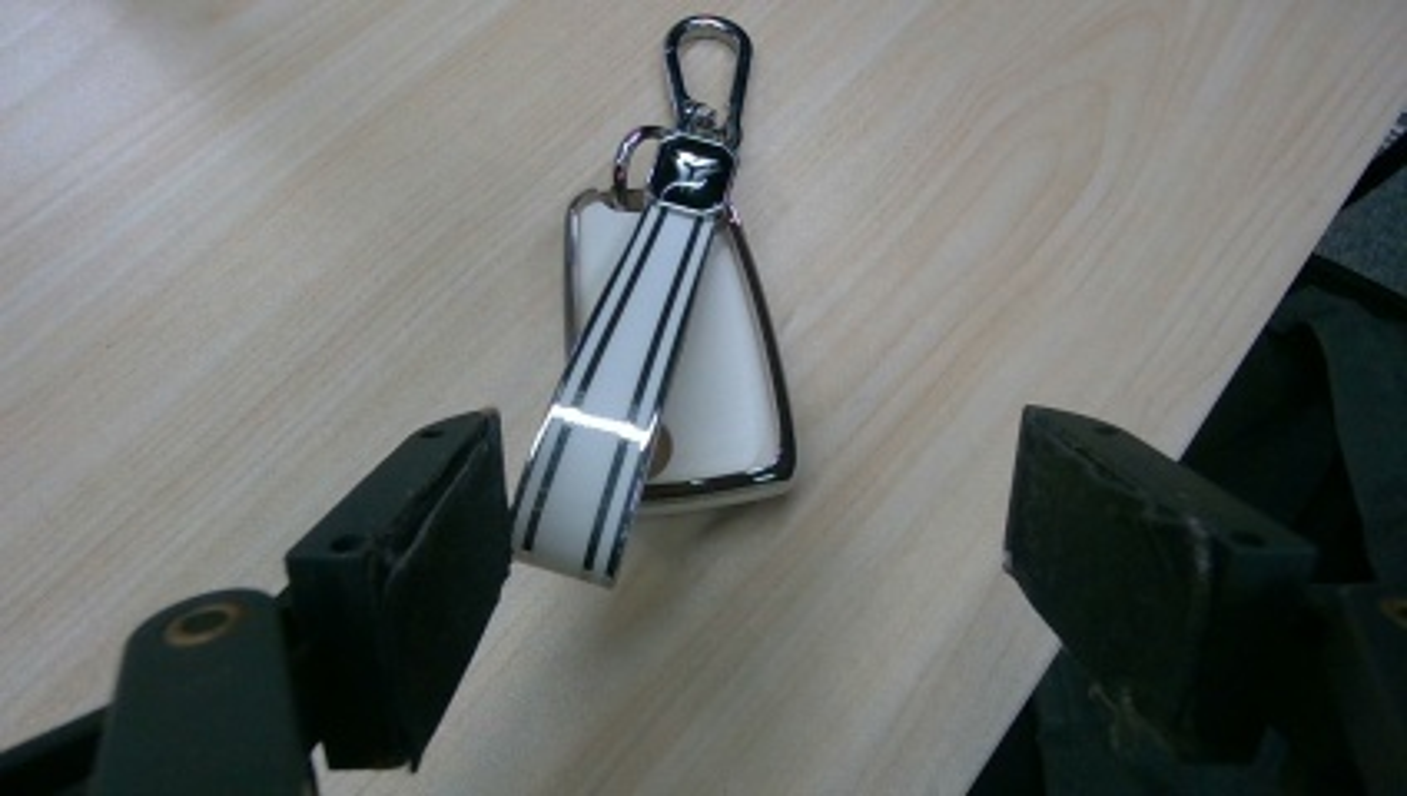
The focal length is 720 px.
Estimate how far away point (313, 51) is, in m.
0.175
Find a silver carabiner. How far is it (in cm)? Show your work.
Pixel: (685, 31)
Opposite edges: (667, 77), (743, 86)
Apparent size = √((743 − 667)² + (86 − 77)²) = 77 px
True size ≈ 1.8 cm
Distance = focal length × true size ÷ apparent size = 720 × 1.8 ÷ 77 = 16.8 cm
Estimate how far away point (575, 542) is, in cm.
10.3
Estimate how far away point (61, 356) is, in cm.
14.4
